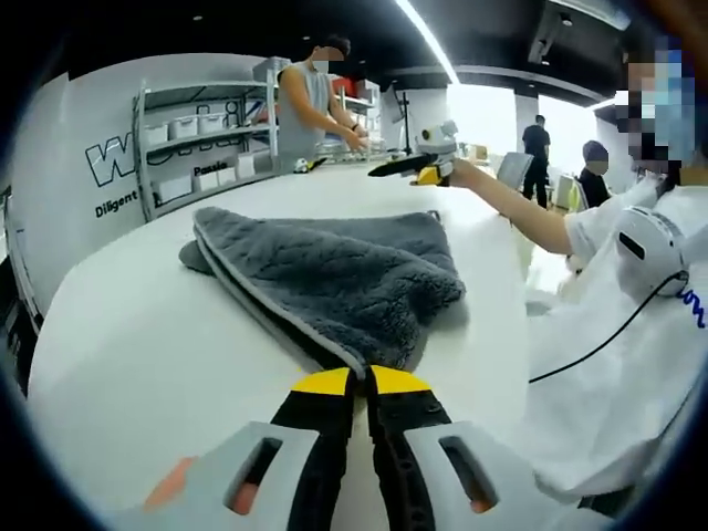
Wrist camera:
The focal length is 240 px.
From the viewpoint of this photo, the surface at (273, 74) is 196 cm away.
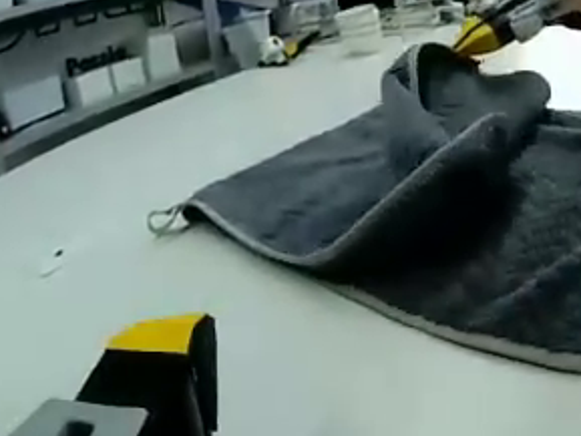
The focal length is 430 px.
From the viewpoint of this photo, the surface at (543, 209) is 23 cm away.
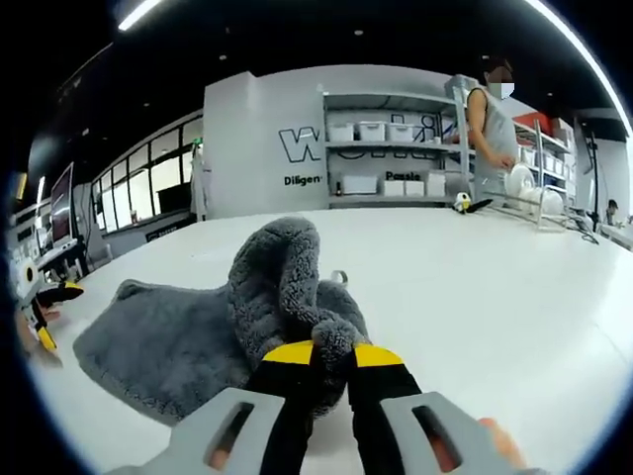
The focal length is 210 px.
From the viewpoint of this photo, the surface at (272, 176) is 252 cm away.
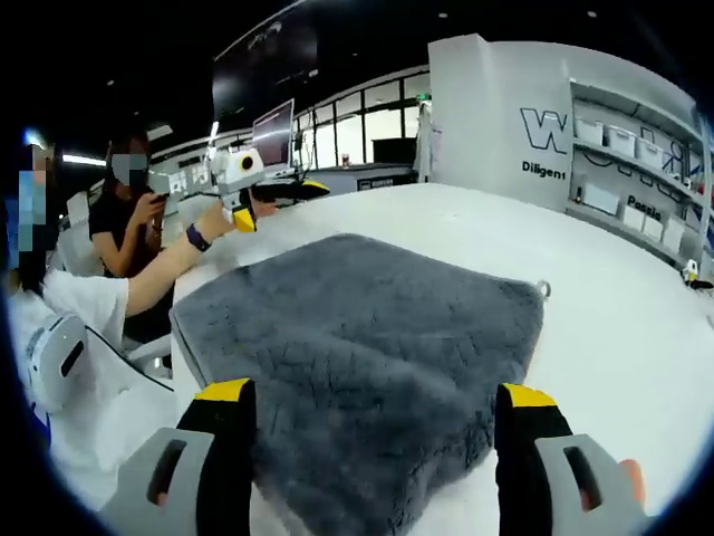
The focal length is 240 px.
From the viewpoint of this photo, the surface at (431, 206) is 68 cm away.
